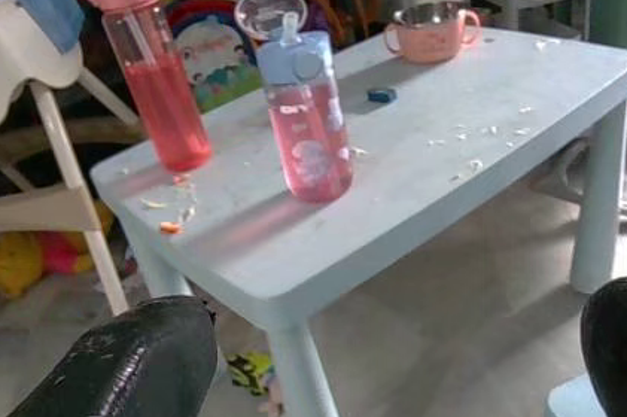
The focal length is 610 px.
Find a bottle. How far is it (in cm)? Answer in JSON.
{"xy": [295, 63], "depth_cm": 61.9}
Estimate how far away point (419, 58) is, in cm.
100.6
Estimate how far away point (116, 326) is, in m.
0.08
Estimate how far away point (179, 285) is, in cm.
99.8
